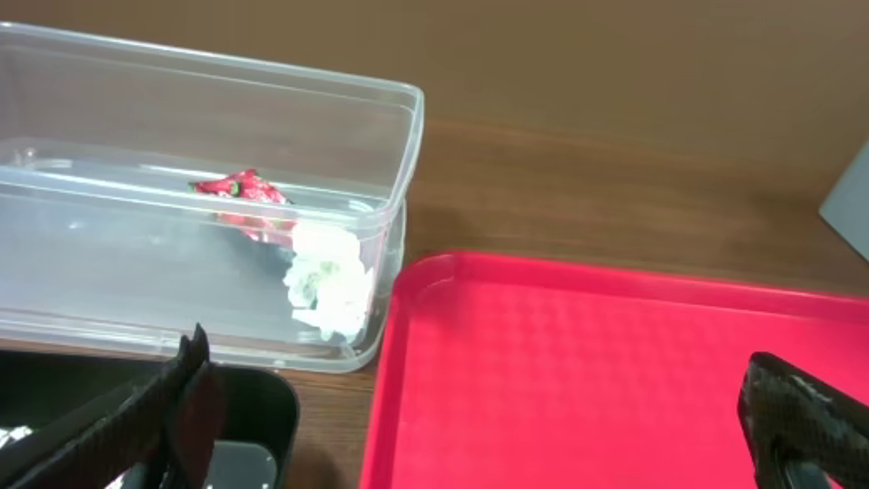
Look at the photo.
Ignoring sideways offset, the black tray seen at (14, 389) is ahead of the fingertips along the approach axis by 100 millimeters.
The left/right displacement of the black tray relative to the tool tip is 202 millimeters to the left.
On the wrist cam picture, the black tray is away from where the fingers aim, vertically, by 108 millimeters down.
